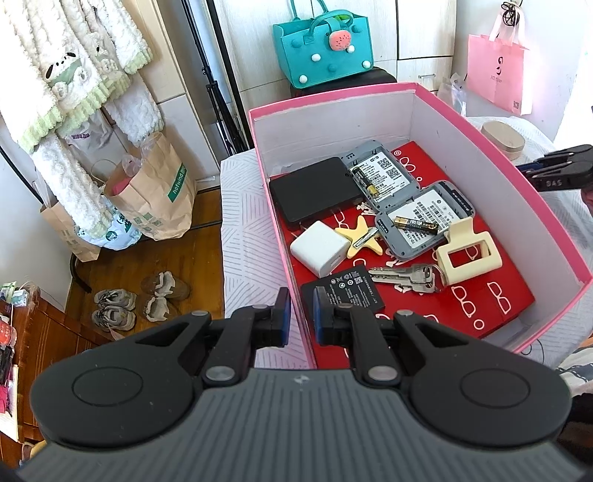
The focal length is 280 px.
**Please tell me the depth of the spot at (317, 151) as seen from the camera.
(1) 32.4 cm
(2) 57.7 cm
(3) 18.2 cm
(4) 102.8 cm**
1

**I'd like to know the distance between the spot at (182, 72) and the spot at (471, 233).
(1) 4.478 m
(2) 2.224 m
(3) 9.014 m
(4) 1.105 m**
4

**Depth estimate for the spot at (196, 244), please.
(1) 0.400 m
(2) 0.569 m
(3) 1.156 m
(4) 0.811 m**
3

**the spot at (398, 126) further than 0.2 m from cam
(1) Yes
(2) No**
1

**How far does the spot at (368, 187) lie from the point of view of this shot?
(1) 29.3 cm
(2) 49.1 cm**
1

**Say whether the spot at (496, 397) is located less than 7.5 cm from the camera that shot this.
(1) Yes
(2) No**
1

